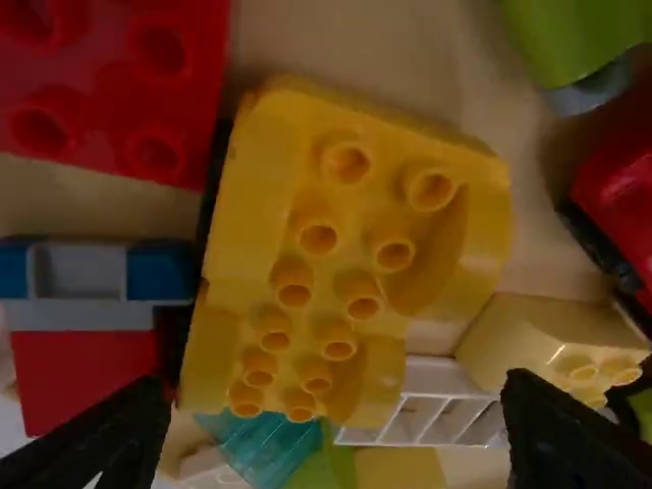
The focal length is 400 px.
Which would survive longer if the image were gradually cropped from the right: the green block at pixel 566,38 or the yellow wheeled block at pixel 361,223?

The yellow wheeled block.

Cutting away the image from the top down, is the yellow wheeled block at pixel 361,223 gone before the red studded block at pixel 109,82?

No.

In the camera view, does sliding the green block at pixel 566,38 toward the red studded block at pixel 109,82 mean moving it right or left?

Left.

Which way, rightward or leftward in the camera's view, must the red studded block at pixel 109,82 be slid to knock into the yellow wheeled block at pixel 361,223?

Rightward.

